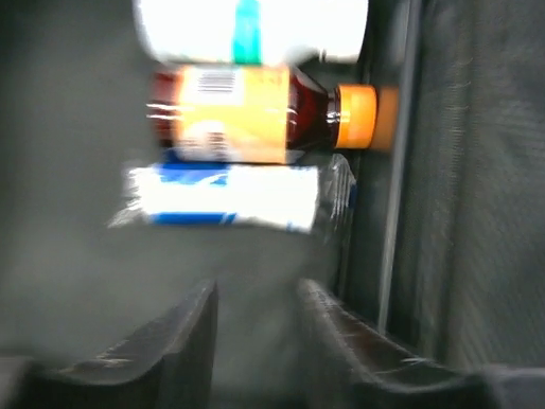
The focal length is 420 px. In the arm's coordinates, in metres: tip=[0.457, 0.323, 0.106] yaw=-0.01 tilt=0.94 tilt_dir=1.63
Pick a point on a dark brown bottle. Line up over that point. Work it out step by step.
Dark brown bottle: pixel (242, 114)
Spot straight below the gripper: (271, 279)
Gap right in the picture ≈ -0.010 m
Gap up in the picture ≈ 0.075 m
Picture right, in the arm's axes = (cos(yaw), sin(yaw)) = (cos(-0.01), sin(-0.01)) = (1.000, -0.010)
Picture up, in the arm's axes = (-sin(yaw), cos(yaw)) = (0.010, 1.000)
Move = gap right × picture right + gap up × picture up = -0.010 × (1.000, -0.010) + 0.075 × (0.010, 1.000) = (-0.009, 0.075) m
Target = tip + move = (0.457, 0.323) + (-0.009, 0.075) = (0.448, 0.398) m
Distance to move = √((-0.009)² + 0.075²) = 0.076 m
Lined up before the move (within 0.02 m)? 0.076 ≥ 0.02, so no
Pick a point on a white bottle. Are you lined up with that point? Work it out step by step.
White bottle: pixel (225, 20)
Spot straight below the gripper: (271, 279)
Gap right in the picture ≈ -0.017 m
Gap up in the picture ≈ 0.118 m
Picture right, in the arm's axes = (cos(yaw), sin(yaw)) = (cos(-0.01), sin(-0.01)) = (1.000, -0.010)
Picture up, in the arm's axes = (-sin(yaw), cos(yaw)) = (0.010, 1.000)
Move = gap right × picture right + gap up × picture up = -0.017 × (1.000, -0.010) + 0.118 × (0.010, 1.000) = (-0.016, 0.118) m
Target = tip + move = (0.457, 0.323) + (-0.016, 0.118) = (0.441, 0.441) m
Distance to move = √((-0.016)² + 0.118²) = 0.119 m
Lined up (within 0.02 m)? 0.119 ≥ 0.02, so no
